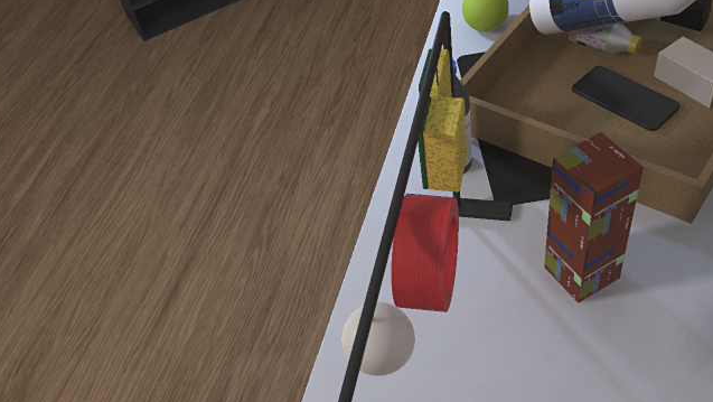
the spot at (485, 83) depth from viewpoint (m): 1.27
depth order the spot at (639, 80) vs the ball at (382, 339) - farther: spot at (639, 80)
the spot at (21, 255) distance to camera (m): 2.32
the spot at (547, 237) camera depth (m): 1.00
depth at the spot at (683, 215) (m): 1.06
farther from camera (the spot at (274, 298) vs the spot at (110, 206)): spot at (110, 206)
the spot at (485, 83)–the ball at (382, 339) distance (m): 0.72
